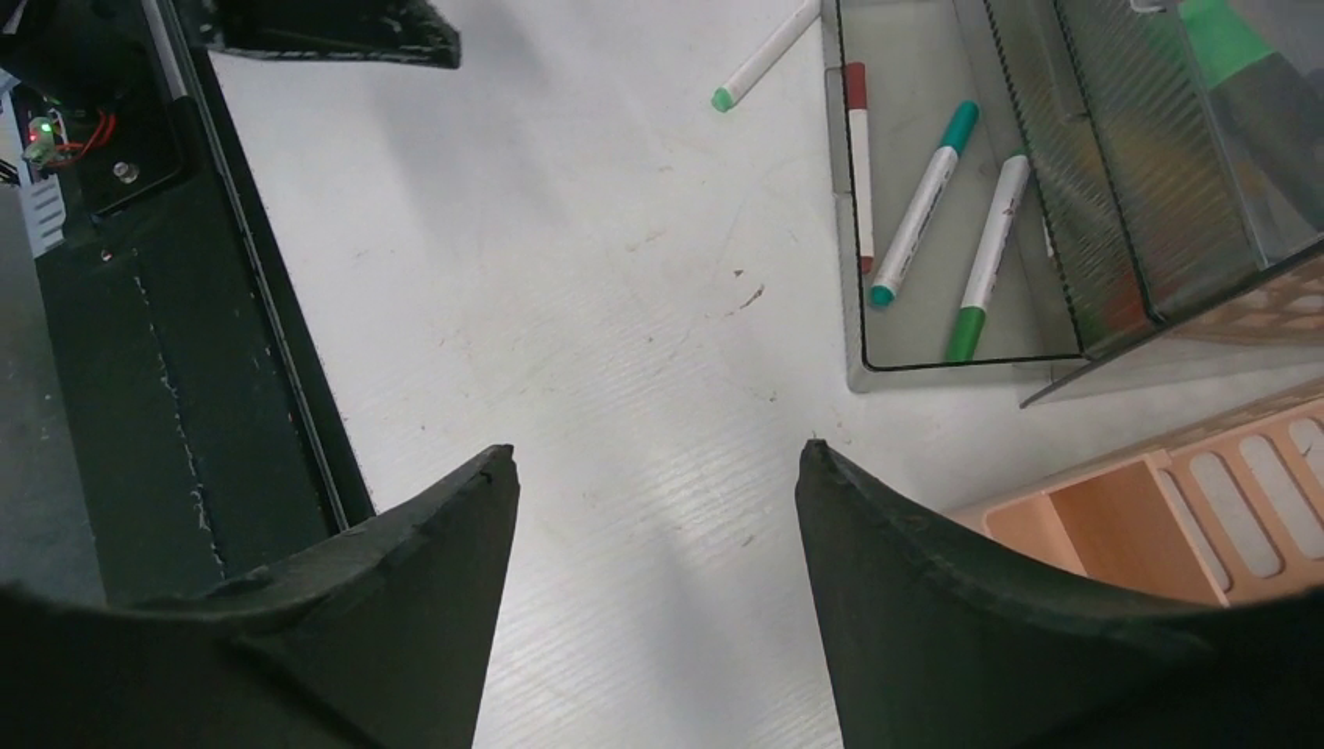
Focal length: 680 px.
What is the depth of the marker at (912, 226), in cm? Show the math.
Real span ≈ 12.4 cm
Edges: (876, 306), (970, 102)
Apparent span = √((970 − 876)² + (306 − 102)²) = 225 px
Depth = focal length × real span ÷ apparent span = 680 × 12.4 ÷ 225 = 37.5 cm
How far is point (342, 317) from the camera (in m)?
0.39
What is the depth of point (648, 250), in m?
0.38
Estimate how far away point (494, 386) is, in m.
0.37
